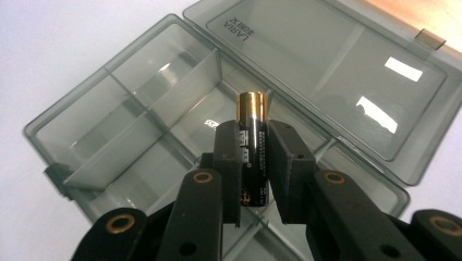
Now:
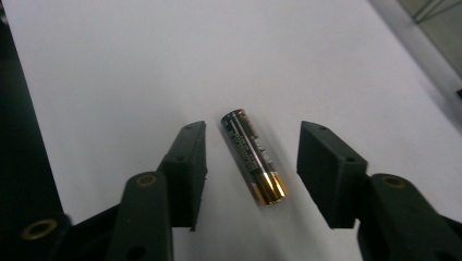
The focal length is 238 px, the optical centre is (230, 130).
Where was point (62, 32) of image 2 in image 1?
out of view
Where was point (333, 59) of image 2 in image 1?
out of view
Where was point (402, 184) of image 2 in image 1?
on the gripper
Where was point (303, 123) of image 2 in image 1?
on the gripper
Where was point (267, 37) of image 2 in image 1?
out of view
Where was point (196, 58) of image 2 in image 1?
out of view
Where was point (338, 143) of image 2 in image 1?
on the gripper
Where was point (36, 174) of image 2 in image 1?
out of view
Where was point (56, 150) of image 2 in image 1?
out of view
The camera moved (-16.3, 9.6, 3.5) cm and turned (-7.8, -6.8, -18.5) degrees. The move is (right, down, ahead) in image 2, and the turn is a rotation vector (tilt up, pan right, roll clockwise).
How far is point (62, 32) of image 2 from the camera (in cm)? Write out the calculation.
Match in image 1: out of view, so can't triangulate
Depth ~ 15.4 cm
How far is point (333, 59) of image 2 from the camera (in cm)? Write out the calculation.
Match in image 1: out of view, so can't triangulate
Depth ~ 13.9 cm
